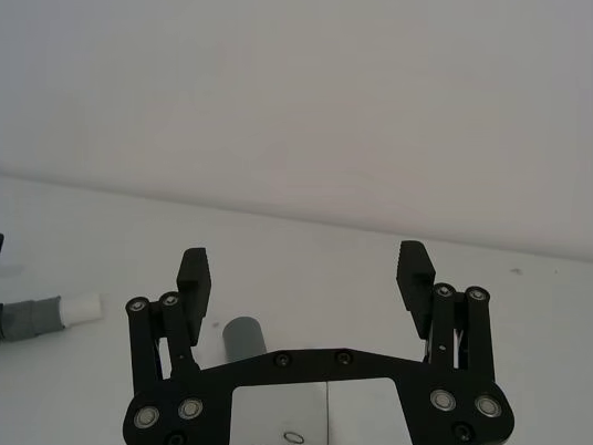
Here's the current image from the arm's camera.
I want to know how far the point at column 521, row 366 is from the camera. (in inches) 12.2 inches
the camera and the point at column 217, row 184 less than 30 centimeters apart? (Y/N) N
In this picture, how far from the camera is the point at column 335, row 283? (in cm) 37.1 centimeters
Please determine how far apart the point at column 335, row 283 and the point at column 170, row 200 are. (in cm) 21.1 centimeters
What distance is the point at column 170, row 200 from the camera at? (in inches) 18.5 inches
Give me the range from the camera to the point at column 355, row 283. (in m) 0.373 meters
